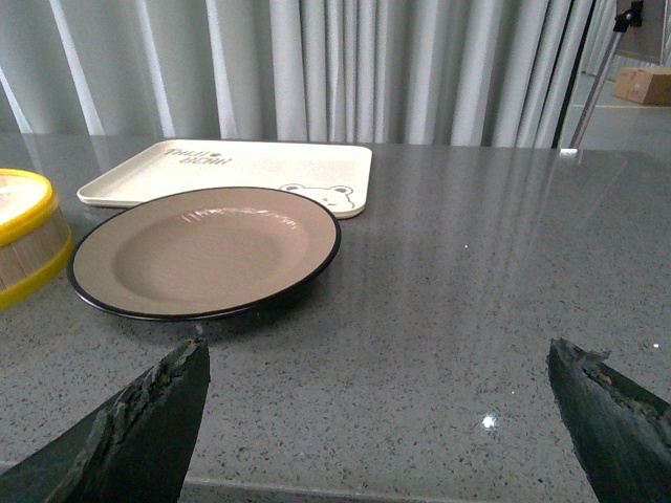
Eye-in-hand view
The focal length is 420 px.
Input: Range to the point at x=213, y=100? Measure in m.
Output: around 0.828 metres
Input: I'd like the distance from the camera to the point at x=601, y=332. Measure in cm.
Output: around 33.0 centimetres
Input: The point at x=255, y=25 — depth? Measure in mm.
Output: around 741 millimetres
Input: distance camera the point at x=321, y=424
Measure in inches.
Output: around 10.1 inches
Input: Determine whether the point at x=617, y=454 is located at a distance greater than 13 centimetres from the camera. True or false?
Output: false
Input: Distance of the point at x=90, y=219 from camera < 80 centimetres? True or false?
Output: true
